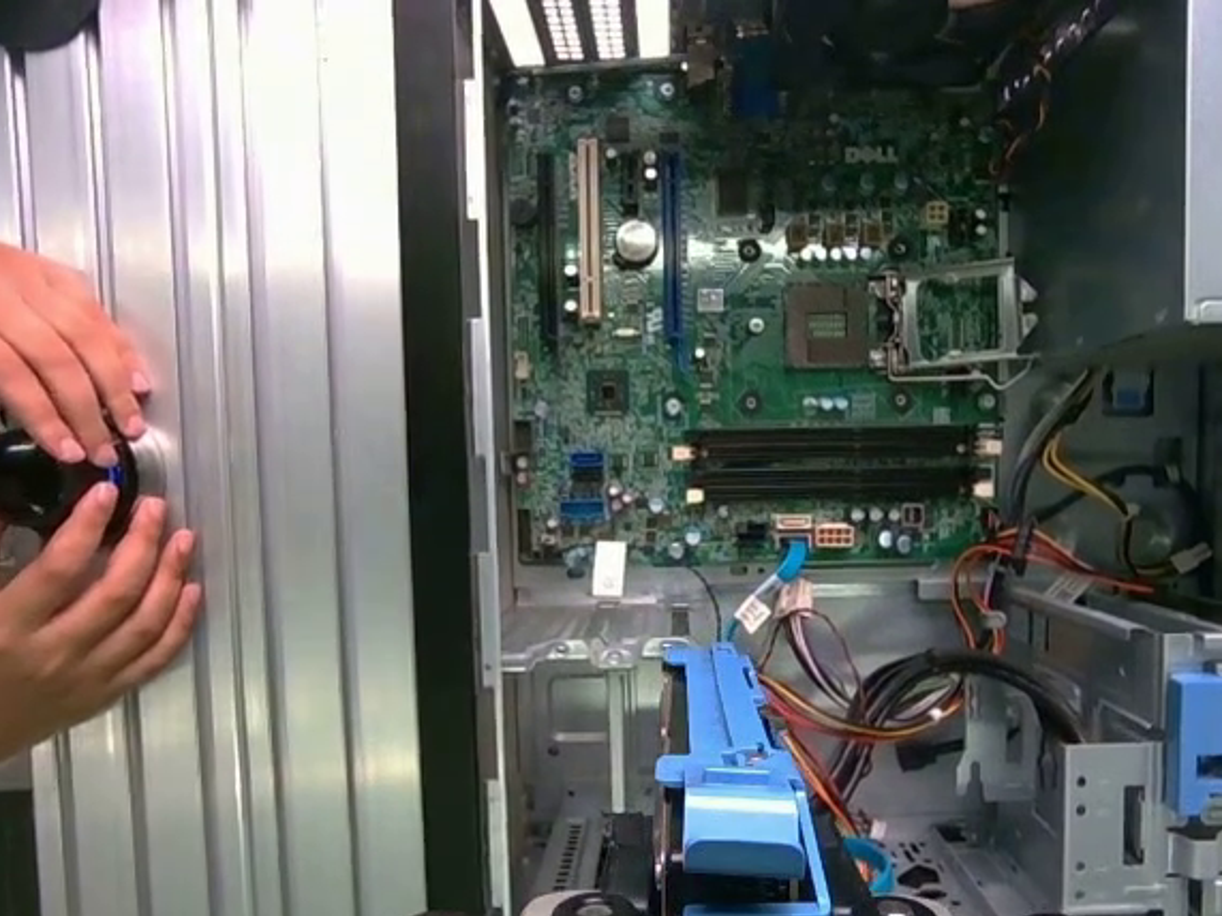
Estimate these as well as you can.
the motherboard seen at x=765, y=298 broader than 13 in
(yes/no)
no
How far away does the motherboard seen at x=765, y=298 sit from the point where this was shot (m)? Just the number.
0.42
